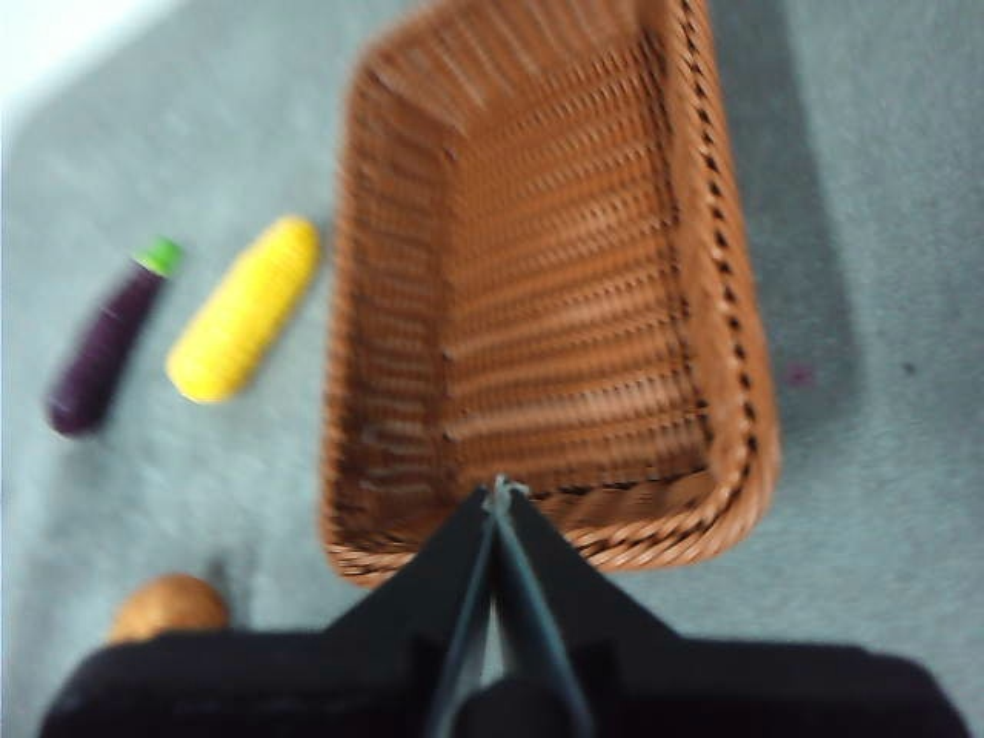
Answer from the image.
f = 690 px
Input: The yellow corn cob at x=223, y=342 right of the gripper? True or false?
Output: False.
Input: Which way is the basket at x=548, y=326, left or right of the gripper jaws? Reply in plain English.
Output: Relative to my fingers, the basket at x=548, y=326 is on my right.
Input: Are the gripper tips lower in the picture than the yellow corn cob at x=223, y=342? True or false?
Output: True.
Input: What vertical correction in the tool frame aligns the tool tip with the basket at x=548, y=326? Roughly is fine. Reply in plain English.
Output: The TCP, moving up or down in gripper coordinates to center on the basket at x=548, y=326, needs to go 3 cm down.
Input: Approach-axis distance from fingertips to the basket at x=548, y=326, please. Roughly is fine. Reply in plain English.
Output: The basket at x=548, y=326 lies ahead of the gripper tips, along the gripper axis, by 20 cm.
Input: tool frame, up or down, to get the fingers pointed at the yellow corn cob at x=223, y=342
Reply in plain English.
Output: In the end effector's frame, the vertical direction toward the yellow corn cob at x=223, y=342 is down.
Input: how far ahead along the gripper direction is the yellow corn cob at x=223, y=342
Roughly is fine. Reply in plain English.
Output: Projected onto the approach axis, the distance from the fingertips to the yellow corn cob at x=223, y=342 comes to 31 cm.
